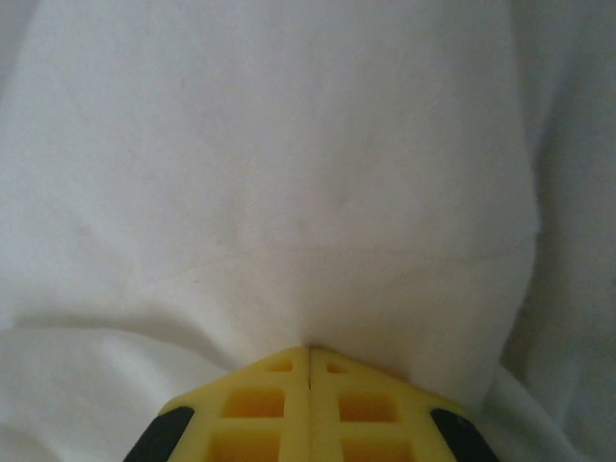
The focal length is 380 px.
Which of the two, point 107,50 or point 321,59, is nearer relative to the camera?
point 321,59

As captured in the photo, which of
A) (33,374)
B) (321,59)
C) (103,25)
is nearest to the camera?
(321,59)

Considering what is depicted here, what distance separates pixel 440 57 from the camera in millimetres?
58

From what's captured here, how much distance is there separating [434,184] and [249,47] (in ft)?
0.141

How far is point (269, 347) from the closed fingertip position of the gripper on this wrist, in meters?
0.012

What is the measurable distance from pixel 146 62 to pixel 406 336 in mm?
83

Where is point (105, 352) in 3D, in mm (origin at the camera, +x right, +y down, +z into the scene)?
(-66, 40, 123)

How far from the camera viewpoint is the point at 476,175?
0.208 feet

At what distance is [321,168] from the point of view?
0.075 m

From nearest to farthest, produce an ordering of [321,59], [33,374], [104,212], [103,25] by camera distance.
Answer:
1. [321,59]
2. [103,25]
3. [104,212]
4. [33,374]

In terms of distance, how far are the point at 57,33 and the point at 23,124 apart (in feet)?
0.129

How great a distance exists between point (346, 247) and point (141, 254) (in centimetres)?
6.7

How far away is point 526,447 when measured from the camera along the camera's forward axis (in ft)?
0.240

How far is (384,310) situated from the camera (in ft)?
0.257

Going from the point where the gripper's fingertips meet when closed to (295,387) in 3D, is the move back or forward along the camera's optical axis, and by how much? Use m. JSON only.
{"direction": "back", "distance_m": 0.023}

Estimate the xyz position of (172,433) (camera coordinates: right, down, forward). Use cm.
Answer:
(-2.0, 3.1, 5.7)

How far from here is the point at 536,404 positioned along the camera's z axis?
7.3 cm

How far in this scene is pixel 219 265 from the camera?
0.098 meters

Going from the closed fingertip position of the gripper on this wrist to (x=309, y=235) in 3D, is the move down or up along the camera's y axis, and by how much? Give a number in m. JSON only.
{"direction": "up", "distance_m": 0.033}

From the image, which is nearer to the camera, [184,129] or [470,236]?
[470,236]

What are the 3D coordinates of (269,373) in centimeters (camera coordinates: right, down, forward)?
(-0.7, 2.9, 7.6)

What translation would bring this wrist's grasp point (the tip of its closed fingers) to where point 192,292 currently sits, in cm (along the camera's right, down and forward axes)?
(-3.2, -1.7, 0.8)

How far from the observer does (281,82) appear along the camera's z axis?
0.072 m

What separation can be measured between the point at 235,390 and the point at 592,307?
0.064 meters

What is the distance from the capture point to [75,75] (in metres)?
0.098

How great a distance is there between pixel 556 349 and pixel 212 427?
6.2cm

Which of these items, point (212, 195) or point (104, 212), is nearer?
point (212, 195)
